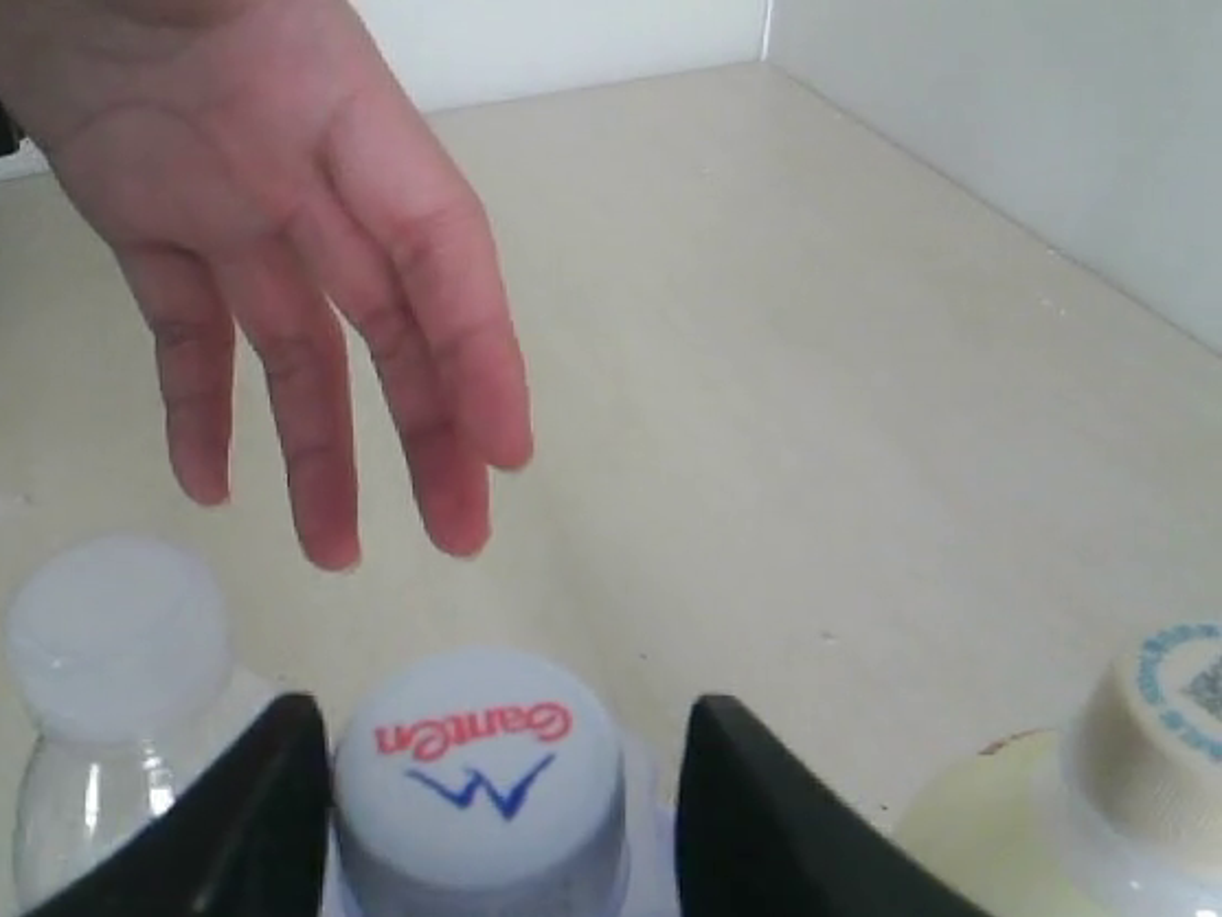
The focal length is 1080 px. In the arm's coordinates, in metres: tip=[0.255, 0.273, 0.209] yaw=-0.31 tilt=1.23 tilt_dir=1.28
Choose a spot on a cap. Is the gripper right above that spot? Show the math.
Cap: at (479, 801)
Where the gripper would land: (512, 770)
Offset right in the picture ≈ -0.003 m
Offset up in the picture ≈ -0.006 m
Picture right, in the arm's axes = (cos(yaw), sin(yaw)) = (cos(-0.31), sin(-0.31)) = (0.952, -0.305)
Picture up, in the arm's axes = (-sin(yaw), cos(yaw)) = (0.305, 0.952)
Move = offset right × picture right + offset up × picture up = -0.003 × (0.952, -0.305) + (-0.006) × (0.305, 0.952) = (-0.005, -0.005) m
Goal = tip + move = (0.255, 0.273) + (-0.005, -0.005) = (0.250, 0.268) m
Distance to move = √((-0.005)² + (-0.005)²) = 0.007 m
Lined up (within 0.02 m)? 0.007 < 0.02, so yes
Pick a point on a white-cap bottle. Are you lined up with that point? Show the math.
White-cap bottle: at (115, 637)
Where the gripper would land: (512, 770)
Offset right in the picture ≈ -0.062 m
Offset up in the picture ≈ 0.041 m
Picture right, in the arm's axes = (cos(yaw), sin(yaw)) = (cos(-0.31), sin(-0.31)) = (0.952, -0.305)
Picture up, in the arm's axes = (-sin(yaw), cos(yaw)) = (0.305, 0.952)
Move = offset right × picture right + offset up × picture up = -0.062 × (0.952, -0.305) + 0.041 × (0.305, 0.952) = (-0.047, 0.058) m
Goal = tip + move = (0.255, 0.273) + (-0.047, 0.058) = (0.208, 0.331) m
Distance to move = √((-0.047)² + 0.058²) = 0.075 m
Lined up (within 0.02 m)? 0.075 ≥ 0.02, so no
